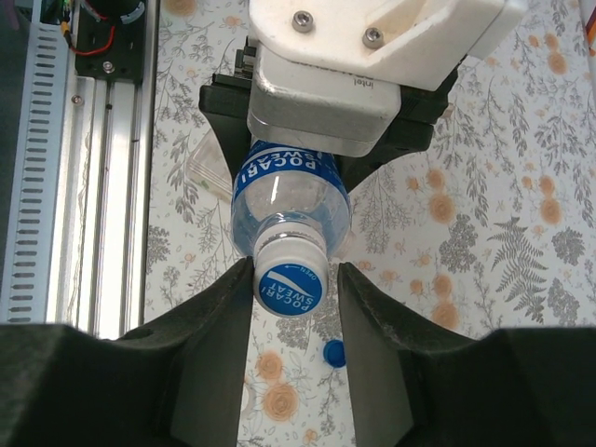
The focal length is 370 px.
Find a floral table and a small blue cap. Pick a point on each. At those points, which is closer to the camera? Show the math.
Floral table: at (484, 214), depth ≈ 52.5 cm
Small blue cap: at (333, 352), depth ≈ 43.3 cm
Compare the depths: 43.3 < 52.5
Closer to the camera: small blue cap
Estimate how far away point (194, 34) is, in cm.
45.8
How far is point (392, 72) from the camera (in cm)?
9.9
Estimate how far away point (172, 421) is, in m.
0.061
